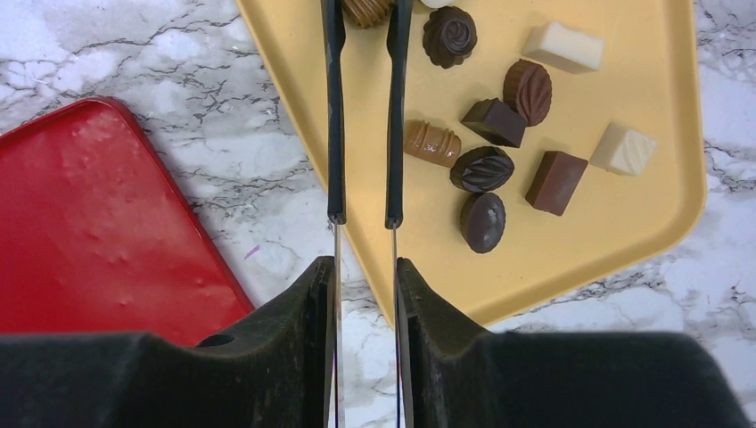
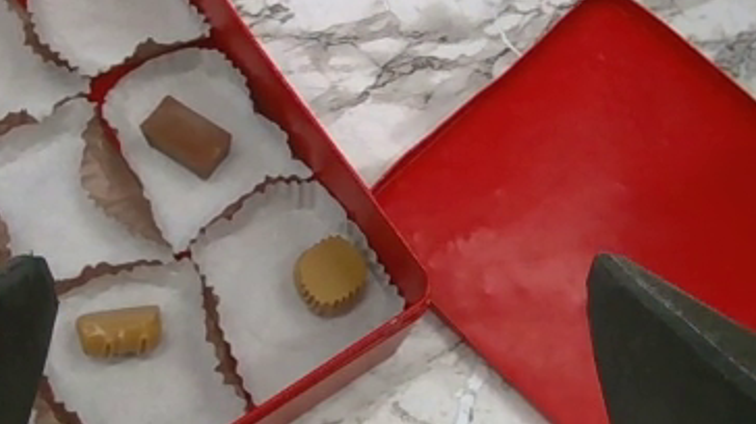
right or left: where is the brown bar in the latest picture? left
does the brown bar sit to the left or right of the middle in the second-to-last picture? right
